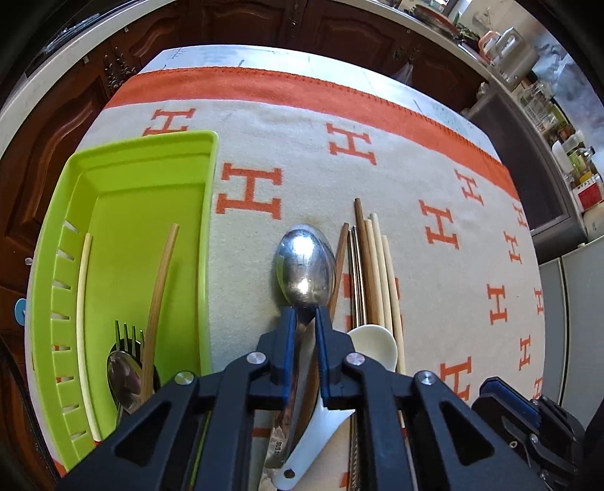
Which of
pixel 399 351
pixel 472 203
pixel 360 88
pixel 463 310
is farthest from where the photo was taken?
pixel 360 88

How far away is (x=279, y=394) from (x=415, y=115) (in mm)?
349

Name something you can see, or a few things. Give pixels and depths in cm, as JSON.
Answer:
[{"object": "white ceramic spoon", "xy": [373, 345], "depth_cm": 13.0}, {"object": "orange-and-cream cloth", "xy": [378, 181], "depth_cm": 19.0}, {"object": "lime green tray", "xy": [151, 181], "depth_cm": 13.5}, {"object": "fork", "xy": [132, 345], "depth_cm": 9.7}, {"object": "large metal spoon", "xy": [303, 265], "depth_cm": 13.3}]

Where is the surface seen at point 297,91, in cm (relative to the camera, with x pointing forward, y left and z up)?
(21.0, 0.4, 18.2)

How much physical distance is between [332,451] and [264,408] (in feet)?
0.323

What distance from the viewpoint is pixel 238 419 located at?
2.07 inches

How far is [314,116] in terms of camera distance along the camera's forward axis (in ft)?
0.657

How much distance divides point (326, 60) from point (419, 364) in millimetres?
408

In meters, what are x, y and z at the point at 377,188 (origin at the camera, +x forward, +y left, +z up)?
(0.187, -0.066, 0.059)

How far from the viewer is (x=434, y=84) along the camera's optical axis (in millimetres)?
591

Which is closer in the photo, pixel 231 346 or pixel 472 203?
pixel 231 346

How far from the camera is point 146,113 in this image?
0.162 meters

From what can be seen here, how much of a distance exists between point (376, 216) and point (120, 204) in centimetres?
19.9

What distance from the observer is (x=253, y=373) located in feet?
0.243

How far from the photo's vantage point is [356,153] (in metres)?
0.195

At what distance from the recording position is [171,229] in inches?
3.95

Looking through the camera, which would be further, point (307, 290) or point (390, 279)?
point (390, 279)

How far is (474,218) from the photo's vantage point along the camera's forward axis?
0.215 metres
